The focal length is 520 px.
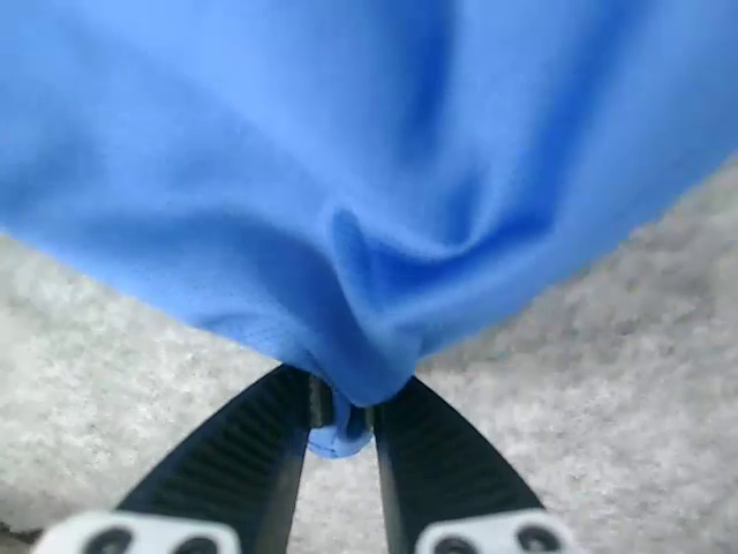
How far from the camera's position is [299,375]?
0.120 meters

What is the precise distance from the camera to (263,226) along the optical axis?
0.334 feet

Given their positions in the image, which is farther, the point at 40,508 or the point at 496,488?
the point at 40,508

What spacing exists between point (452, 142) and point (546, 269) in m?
0.030

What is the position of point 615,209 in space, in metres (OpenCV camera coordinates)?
(0.040, -0.012, 0.089)

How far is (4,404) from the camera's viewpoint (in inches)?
6.13

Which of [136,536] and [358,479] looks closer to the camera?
[136,536]

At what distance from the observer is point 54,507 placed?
193 mm

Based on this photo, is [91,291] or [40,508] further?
[40,508]

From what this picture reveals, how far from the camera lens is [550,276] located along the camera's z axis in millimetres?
100

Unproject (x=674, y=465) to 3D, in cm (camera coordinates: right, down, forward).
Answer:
(7.6, 4.9, 13.6)

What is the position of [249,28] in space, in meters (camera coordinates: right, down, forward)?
(-0.020, -0.038, 0.080)

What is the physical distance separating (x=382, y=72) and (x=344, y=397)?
7.2cm

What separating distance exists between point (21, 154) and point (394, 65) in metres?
0.072

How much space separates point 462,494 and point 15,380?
0.133 m

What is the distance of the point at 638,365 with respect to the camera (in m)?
0.116

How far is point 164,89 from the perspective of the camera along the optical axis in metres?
0.089

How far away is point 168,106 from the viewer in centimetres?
9.1

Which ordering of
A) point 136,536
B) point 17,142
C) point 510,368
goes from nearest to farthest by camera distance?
point 136,536 → point 17,142 → point 510,368

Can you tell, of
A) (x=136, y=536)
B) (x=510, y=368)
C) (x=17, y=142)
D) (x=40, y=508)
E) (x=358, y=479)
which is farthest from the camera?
(x=40, y=508)

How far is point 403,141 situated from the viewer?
8.8 centimetres

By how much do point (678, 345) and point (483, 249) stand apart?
51 millimetres

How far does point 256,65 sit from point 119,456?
13.7cm
